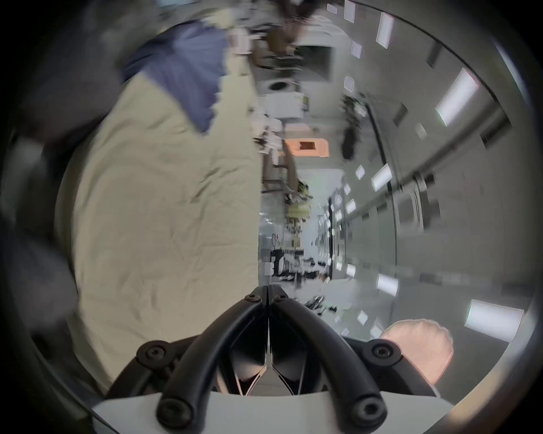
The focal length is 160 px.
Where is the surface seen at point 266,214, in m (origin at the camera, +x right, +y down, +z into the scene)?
(-0.124, -0.064, 4.032)

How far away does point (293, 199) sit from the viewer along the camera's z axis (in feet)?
25.303

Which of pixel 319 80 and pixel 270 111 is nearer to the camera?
pixel 270 111

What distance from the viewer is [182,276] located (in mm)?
370

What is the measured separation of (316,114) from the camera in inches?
269.79

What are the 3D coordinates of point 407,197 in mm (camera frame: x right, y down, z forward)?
(3036, -443, 2746)

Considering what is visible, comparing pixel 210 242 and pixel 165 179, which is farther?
pixel 210 242

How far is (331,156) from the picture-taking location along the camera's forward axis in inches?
284.87

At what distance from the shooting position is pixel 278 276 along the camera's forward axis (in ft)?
14.029

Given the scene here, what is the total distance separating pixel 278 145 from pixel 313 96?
7111mm

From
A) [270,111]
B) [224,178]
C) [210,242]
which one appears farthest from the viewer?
[270,111]

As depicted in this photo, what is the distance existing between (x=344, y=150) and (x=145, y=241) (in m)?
8.412

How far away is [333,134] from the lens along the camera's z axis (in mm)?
7023

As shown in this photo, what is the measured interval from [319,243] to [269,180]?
720.7 centimetres

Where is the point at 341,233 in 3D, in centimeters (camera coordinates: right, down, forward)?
(367.3, 86.5, 794.3)

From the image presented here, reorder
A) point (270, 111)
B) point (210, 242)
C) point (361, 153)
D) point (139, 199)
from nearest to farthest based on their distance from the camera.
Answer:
point (139, 199) < point (210, 242) < point (270, 111) < point (361, 153)

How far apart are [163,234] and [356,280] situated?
6920 mm

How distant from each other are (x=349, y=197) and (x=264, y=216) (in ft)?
18.608

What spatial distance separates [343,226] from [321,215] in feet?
4.425

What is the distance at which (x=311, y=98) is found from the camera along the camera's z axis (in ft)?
19.531

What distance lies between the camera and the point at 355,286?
552.7cm

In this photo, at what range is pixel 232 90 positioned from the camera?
0.568 m

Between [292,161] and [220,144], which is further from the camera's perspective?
[292,161]
